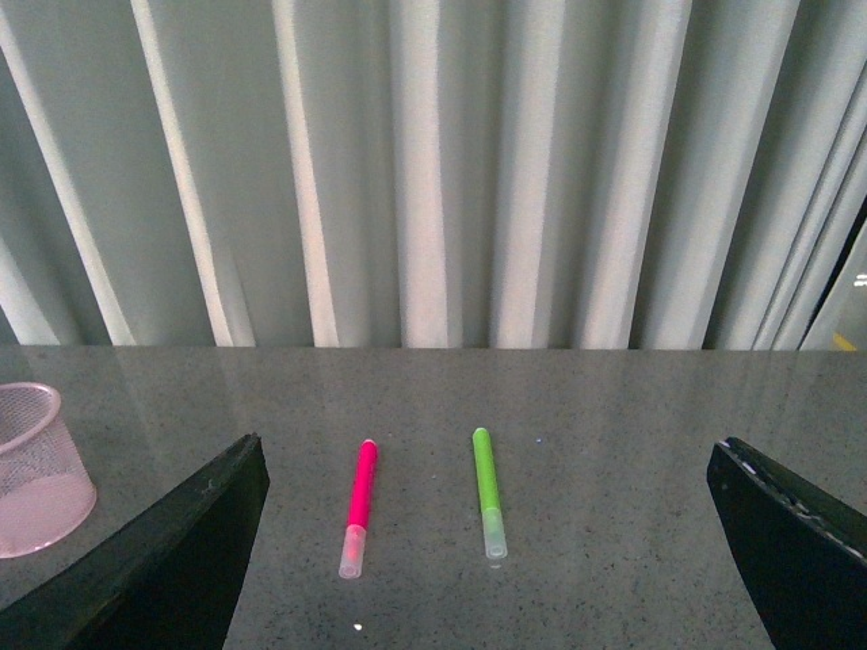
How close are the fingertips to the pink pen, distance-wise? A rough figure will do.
14 inches.
